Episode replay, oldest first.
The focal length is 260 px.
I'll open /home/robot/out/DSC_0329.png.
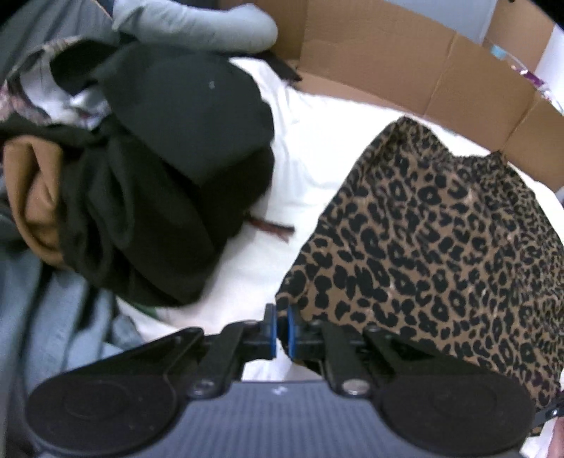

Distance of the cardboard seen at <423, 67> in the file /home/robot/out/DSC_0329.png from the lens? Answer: approx. 37.4 centimetres
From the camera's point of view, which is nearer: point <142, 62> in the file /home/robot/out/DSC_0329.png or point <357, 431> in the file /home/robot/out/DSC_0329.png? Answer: point <357, 431> in the file /home/robot/out/DSC_0329.png
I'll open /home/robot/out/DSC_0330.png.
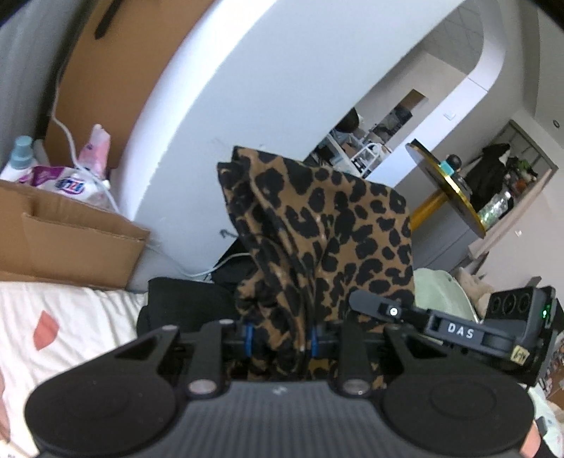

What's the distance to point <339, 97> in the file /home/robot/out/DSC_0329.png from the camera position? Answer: approx. 44.0 centimetres
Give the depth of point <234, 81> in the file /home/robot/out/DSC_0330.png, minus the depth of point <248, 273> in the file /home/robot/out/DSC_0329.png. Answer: 6.6 centimetres
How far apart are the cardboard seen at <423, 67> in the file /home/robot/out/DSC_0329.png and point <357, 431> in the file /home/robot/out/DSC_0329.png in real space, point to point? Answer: approx. 58.9 centimetres
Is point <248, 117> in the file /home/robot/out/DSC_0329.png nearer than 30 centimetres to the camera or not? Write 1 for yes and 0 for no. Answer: 1
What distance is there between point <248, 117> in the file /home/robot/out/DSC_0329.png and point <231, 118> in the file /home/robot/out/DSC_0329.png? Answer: approx. 1.3 centimetres
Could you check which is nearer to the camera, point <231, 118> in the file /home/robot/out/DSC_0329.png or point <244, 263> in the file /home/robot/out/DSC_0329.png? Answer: point <231, 118> in the file /home/robot/out/DSC_0329.png
